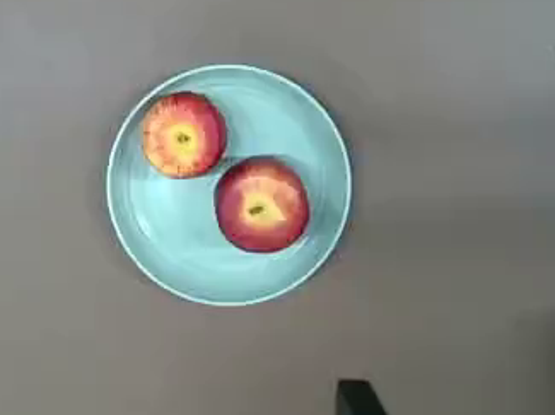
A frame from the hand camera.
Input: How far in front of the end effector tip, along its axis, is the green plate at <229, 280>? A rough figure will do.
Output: 40 cm
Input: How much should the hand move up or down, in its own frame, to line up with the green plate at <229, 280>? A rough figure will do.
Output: 9 cm down
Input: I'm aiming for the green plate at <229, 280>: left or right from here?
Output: Right
